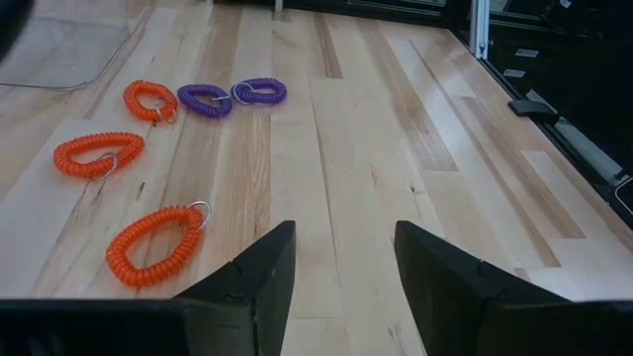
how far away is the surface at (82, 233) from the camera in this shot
20.9 centimetres.
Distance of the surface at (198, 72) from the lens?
36.2 centimetres.
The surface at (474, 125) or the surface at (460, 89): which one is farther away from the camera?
The surface at (460, 89).
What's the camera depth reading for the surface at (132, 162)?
25.6 centimetres.
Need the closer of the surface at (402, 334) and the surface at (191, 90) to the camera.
The surface at (402, 334).
